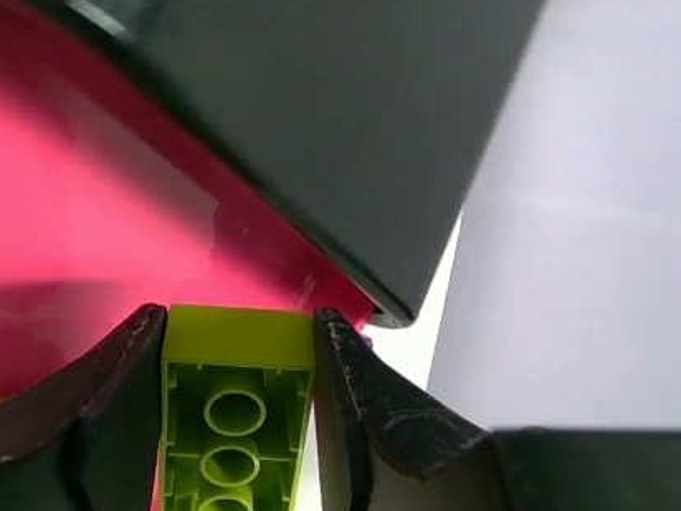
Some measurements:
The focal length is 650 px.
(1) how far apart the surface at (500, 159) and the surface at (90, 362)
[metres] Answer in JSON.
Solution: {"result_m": 0.683}
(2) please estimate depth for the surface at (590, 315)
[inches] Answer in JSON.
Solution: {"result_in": 27.2}
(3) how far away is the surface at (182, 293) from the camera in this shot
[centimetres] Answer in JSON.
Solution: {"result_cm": 20.7}
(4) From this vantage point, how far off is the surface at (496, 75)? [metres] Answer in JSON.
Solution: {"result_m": 0.227}
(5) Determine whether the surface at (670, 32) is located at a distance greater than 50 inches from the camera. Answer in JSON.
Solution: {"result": false}
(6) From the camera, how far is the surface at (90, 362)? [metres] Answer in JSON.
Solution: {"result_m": 0.102}
